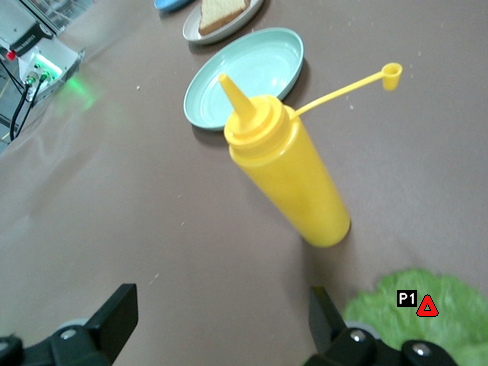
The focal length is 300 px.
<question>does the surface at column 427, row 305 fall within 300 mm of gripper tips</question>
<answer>Yep.</answer>
